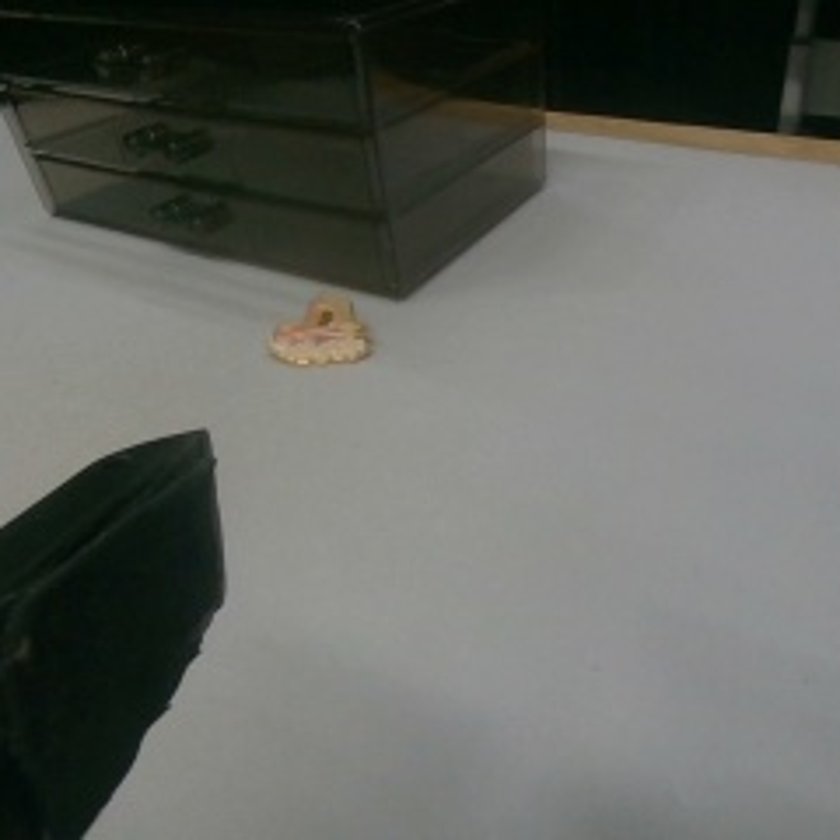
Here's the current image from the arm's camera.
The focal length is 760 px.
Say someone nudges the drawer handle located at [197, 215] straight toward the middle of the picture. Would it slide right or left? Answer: right
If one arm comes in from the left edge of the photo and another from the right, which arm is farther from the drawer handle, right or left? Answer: right
